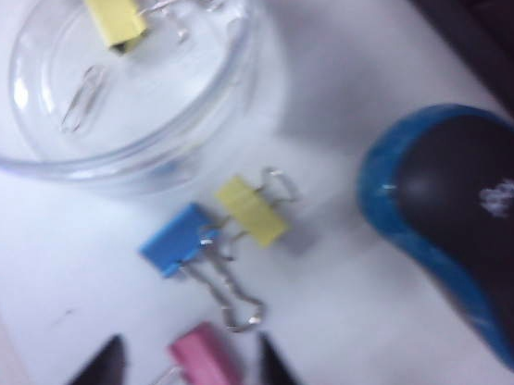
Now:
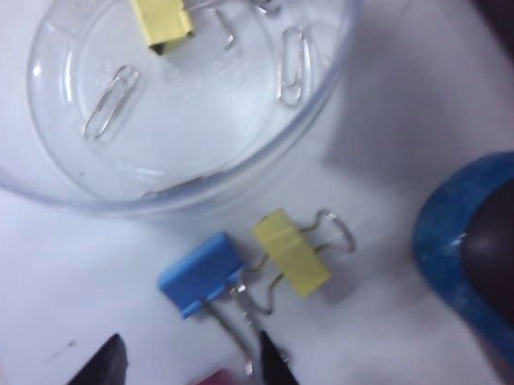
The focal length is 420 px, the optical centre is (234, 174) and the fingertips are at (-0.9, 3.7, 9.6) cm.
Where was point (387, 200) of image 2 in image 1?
[336, 161]
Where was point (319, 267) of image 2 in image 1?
[275, 221]
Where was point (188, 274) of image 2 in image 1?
[164, 239]
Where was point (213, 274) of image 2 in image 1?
[186, 238]
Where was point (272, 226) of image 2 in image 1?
[231, 189]
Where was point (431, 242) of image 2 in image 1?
[369, 189]
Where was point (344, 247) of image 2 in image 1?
[289, 198]
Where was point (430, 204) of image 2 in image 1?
[367, 158]
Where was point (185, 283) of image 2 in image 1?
[162, 247]
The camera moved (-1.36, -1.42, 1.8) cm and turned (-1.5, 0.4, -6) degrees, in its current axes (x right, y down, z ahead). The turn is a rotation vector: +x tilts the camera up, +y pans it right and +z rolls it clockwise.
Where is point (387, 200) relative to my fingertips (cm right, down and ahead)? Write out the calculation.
In image 1: (336, 161)
Lens distortion: small
Corrected for the turn = (336, 161) rotated by (1.5, -0.4, 6) degrees = (334, 161)
Shift in x = 334 − 387 = -53 px
Pixels from centre = 334 − 234 = 100 px
Depth = (focal length × move right − pixels from centre × move ahead) ÷ shift = (420 × (-1.36) − 100 × 1.8) ÷ (-53) = (-571.2 − 180) ÷ (-53) = -751.2 ÷ (-53) = 14.2 cm
Right of the camera = (x − centre x) × depth ÷ focal length = (387 − 234) × 14.2 ÷ 420 = 5.2 cm
Down from the camera = (y − centre y) × depth ÷ focal length = (200 − 174) × 14.2 ÷ 420 = 0.9 cm
From the fingertips = (right, down, depth) − fingertips = (5.2, 0.9, 14.2) − (-0.9, 3.7, 9.6) = (6.1, -2.8, 4.6) cm
Is that point where the fingertips would close? no
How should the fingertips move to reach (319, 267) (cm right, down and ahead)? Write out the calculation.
In image 1: (275, 221)
Lens distortion: small
Corrected for the turn = (275, 221) rotated by (1.5, -0.4, 6) degrees = (267, 214)
Shift in y = 214 − 267 = -53 px
Pixels from centre = 214 − 174 = 40 px
Depth = (focal length × move down − pixels from centre × move ahead) ÷ shift = (420 × (-1.42) − 40 × 1.8) ÷ (-53) = (-596.4 − 72) ÷ (-53) = -668.4 ÷ (-53) = 12.6 cm
Right of the camera = (x − centre x) × depth ÷ focal length = (319 − 234) × 12.6 ÷ 420 = 2.5 cm
Down from the camera = (y − centre y) × depth ÷ focal length = (267 − 174) × 12.6 ÷ 420 = 2.8 cm
From the fingertips = (right, down, depth) − fingertips = (2.5, 2.8, 12.6) − (-0.9, 3.7, 9.6) = (3.4, -0.9, 3.0) cm
Is that point where the fingertips would close? no
